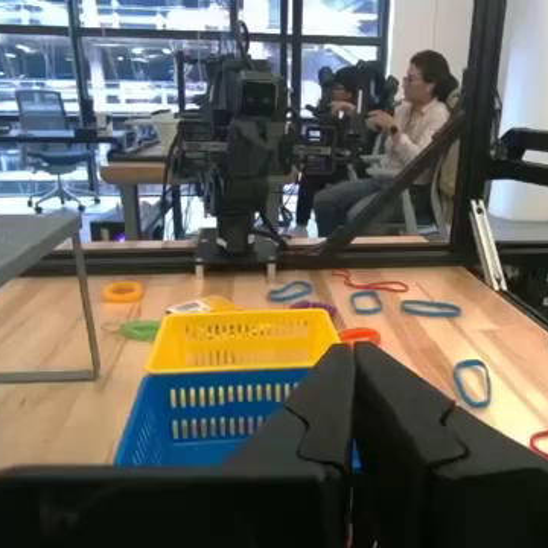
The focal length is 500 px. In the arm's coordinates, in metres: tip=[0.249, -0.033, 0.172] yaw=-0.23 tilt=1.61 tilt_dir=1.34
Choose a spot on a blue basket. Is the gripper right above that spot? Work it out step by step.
Blue basket: at (201, 411)
Spot straight below the gripper: below the picture
Gap right in the picture ≈ -0.092 m
Gap up in the picture ≈ 0.231 m
Picture right, in the arm's axes = (cos(yaw), sin(yaw)) = (cos(-0.23), sin(-0.23)) = (0.974, -0.228)
Picture up, in the arm's axes = (-sin(yaw), cos(yaw)) = (0.228, 0.974)
Move = gap right · picture right + gap up · picture up = -0.092 · (0.974, -0.228) + 0.231 · (0.228, 0.974) = (-0.037, 0.246) m
New position = tip + move = (0.249, -0.033) + (-0.037, 0.246) = (0.212, 0.213) m
Distance to move = √((-0.037)² + 0.246²) = 0.249 m
Lined up (within 0.02 m)? 0.249 ≥ 0.02, so no
